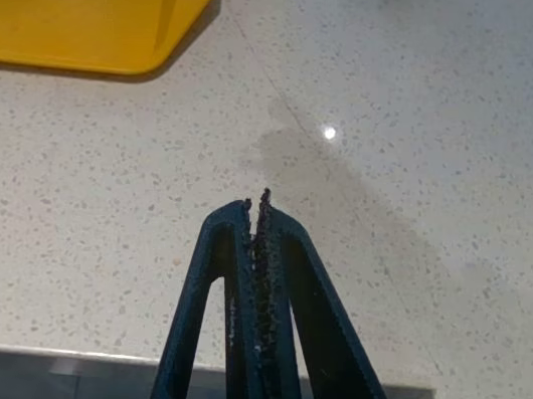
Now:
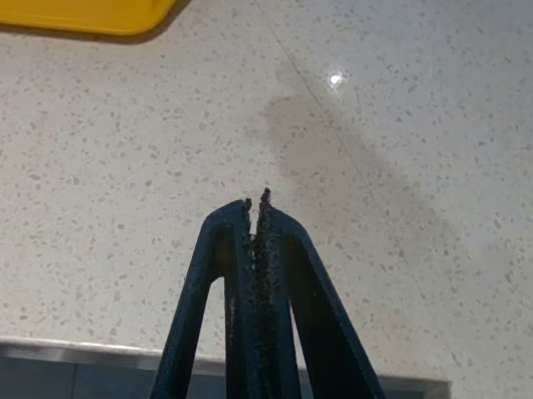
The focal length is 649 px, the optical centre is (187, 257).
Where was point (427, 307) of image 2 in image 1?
[411, 320]
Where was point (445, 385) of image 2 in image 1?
[429, 393]
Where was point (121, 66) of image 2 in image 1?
[126, 103]
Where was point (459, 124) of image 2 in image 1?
[437, 155]
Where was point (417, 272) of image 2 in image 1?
[401, 289]
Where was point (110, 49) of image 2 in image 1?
[116, 87]
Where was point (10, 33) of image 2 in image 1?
[25, 73]
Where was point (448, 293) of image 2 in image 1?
[430, 308]
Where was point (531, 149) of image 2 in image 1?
[504, 177]
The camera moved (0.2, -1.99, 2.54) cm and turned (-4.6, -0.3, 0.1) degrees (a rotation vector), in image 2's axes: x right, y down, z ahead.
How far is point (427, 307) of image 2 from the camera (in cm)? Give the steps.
In image 1: (411, 320)
Lens distortion: small
Corrected for the turn = (411, 320) rotated by (4.6, 0.3, -0.1) degrees = (414, 267)
Parallax in y = 267 - 307 = -40 px
Pixels from centre = 267 - 257 = 10 px
Depth = (focal length * move down - pixels from centre * move ahead) / parallax = (649 * (-1.99) - 10 * 2.54) / (-40) = (-1291.51 - 25.4) / (-40) = -1316.91 / (-40) = 32.9 cm
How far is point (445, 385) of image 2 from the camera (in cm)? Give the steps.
In image 1: (429, 393)
Lens distortion: small
Corrected for the turn = (429, 393) rotated by (4.6, 0.3, -0.1) degrees = (430, 339)
Parallax in y = 339 - 385 = -46 px
Pixels from centre = 339 - 257 = 82 px
Depth = (focal length * move down - pixels from centre * move ahead) / parallax = (649 * (-1.99) - 82 * 2.54) / (-46) = (-1291.51 - 208.28) / (-46) = -1499.79 / (-46) = 32.6 cm
